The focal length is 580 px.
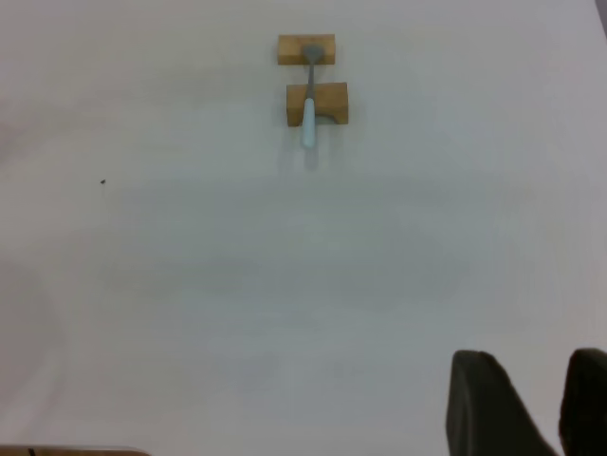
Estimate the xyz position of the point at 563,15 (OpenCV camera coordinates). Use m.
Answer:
(0.292, -0.240, 0.642)

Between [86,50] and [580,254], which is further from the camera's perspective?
[86,50]

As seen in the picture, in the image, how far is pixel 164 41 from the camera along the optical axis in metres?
0.644

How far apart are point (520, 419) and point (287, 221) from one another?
43.8cm

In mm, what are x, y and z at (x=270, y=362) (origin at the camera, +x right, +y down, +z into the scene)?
(-23, 104, 467)

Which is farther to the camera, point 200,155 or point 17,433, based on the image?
point 200,155

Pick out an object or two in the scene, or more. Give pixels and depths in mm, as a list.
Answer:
- spoon [308, 118]: 527 mm

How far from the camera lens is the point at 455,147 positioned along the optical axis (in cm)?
56.2

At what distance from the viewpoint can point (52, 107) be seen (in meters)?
0.604

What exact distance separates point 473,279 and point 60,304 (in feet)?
1.162

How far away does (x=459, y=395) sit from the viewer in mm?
109

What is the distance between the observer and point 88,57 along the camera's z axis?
636 millimetres

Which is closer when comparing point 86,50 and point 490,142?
point 490,142

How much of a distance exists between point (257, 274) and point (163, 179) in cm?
13.9

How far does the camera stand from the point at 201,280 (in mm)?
504

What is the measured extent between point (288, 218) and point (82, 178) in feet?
0.674

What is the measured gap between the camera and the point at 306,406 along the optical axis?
44.9cm

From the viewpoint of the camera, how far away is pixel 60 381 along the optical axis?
46.6 cm
